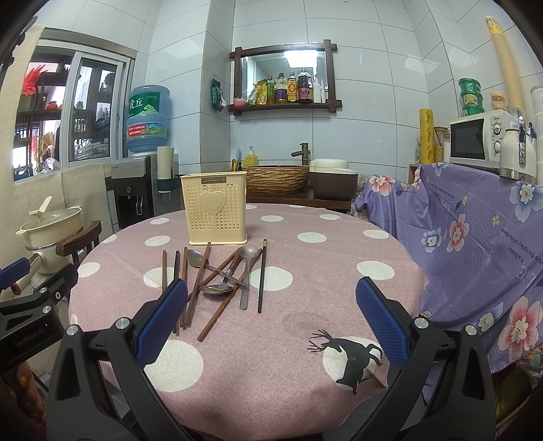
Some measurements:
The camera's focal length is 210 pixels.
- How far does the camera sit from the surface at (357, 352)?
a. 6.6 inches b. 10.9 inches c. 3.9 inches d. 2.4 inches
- a
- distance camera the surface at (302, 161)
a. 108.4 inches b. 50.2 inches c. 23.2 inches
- b
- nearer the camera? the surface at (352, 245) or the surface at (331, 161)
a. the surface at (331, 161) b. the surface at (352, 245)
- b
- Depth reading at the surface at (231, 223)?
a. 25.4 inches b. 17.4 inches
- b
